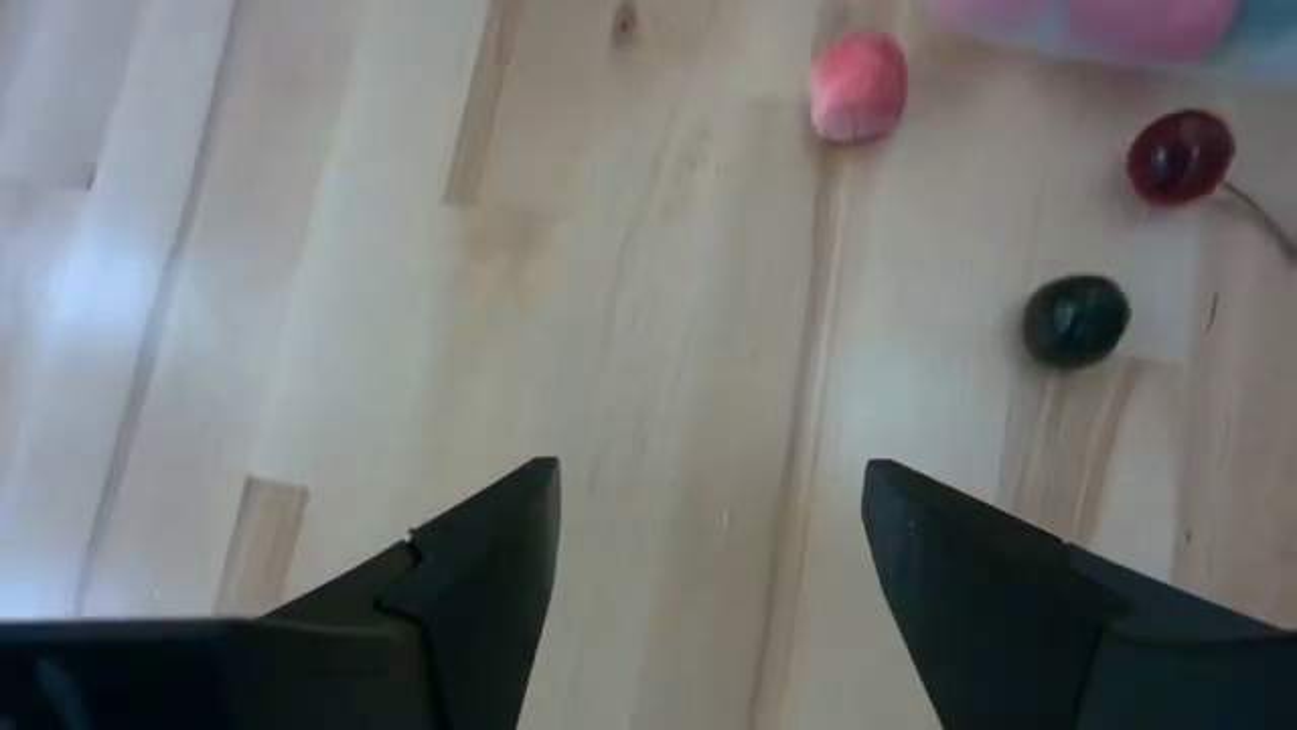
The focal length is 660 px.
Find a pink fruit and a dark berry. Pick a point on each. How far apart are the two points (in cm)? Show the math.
Pink fruit: pixel (858, 86), depth ~ 17.5 cm
Dark berry: pixel (1073, 321), depth ~ 16.3 cm
Offset across the image ~ 8.1 cm
Depth offset = 17.5 - 16.3 = 1.2 cm
Straight-line distance = sqrt(offset across the image**2 + depth offset**2) = sqrt(8.1**2 + 1.2**2) = 8.2 cm
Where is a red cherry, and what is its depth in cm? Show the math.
Pixel: (1180, 155)
Opposite edges: (1166, 116), (1194, 199)
Size in the image = sqrt((1194 - 1166)**2 + (199 - 116)**2) = 88 px
True size ~ 2.2 cm
Distance = focal length * true size / size in the image = 660 * 2.2 / 88 = 16.5 cm
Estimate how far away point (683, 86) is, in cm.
20.5
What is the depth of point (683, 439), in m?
0.190
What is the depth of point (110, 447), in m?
0.214
